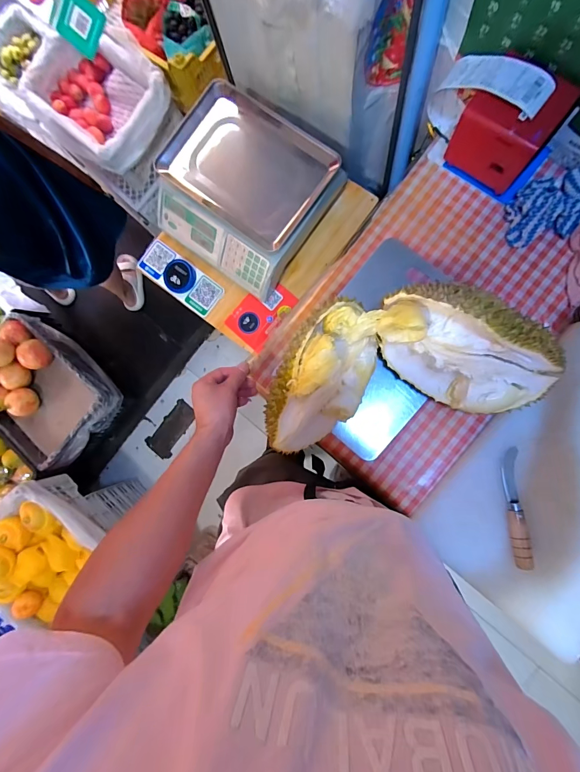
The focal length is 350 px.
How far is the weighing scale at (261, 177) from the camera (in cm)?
76.5
